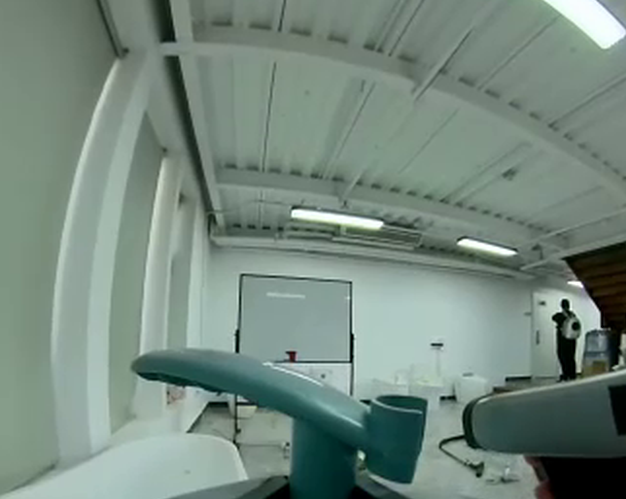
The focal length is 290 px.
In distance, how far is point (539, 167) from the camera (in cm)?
287.0

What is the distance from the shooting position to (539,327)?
4733 mm

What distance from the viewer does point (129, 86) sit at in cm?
142.1

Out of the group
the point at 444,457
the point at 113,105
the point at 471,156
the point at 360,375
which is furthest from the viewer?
the point at 360,375

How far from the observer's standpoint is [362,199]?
3627mm

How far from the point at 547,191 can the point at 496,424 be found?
435.0 centimetres

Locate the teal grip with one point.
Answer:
(280, 400)

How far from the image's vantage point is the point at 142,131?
1.956 m

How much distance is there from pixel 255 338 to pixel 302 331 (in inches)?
19.67

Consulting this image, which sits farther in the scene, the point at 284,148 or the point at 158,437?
the point at 284,148

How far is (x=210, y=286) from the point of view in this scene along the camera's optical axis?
441.9 cm

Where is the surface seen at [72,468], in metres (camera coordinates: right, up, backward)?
(-0.869, -0.701, -0.667)

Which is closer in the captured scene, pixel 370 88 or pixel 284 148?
pixel 370 88

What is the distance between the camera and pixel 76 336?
102.9cm

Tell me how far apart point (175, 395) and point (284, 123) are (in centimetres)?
280.2

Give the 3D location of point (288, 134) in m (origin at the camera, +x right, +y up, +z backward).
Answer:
(-0.230, 1.110, -2.893)

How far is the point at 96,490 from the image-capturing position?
704mm

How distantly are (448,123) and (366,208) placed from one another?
5.981ft
